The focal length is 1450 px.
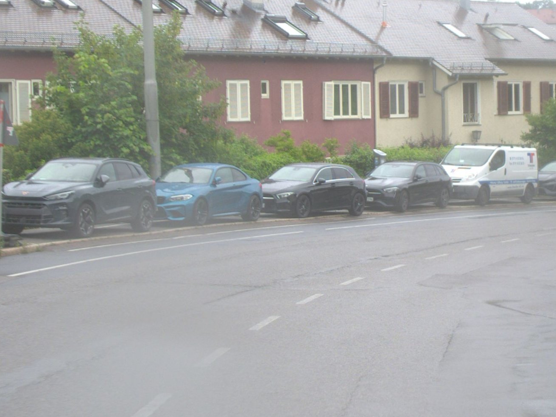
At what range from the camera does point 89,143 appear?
37716 mm

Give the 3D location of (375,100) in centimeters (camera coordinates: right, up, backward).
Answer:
(385, 423, -5743)

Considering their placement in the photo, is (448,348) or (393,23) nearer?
(448,348)

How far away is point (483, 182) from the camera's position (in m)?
47.3

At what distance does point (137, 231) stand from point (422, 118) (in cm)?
2977

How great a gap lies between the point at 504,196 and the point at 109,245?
22.5 metres

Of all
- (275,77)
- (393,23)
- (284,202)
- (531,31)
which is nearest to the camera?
(284,202)

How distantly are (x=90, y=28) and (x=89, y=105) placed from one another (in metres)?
3.54

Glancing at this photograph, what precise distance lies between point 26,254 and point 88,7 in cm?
2490

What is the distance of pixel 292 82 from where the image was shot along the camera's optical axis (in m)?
54.0

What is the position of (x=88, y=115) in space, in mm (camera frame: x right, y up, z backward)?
(-4956, 2424, -38155)

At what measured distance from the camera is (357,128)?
56.7m

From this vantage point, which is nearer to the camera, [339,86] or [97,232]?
[97,232]

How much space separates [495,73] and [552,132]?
133 inches

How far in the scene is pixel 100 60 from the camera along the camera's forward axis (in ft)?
124

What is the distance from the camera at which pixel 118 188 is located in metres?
29.8

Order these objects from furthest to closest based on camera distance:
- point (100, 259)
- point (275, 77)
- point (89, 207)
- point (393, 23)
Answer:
point (393, 23) → point (275, 77) → point (89, 207) → point (100, 259)

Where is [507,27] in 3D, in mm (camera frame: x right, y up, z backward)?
(10451, 8215, -66212)

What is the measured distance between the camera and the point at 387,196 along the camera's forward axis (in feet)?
140

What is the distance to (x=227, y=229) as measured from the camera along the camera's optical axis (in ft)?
111

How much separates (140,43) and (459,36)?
24.4 meters

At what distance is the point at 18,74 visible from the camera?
148 feet

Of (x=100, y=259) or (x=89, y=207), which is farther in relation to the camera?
(x=89, y=207)
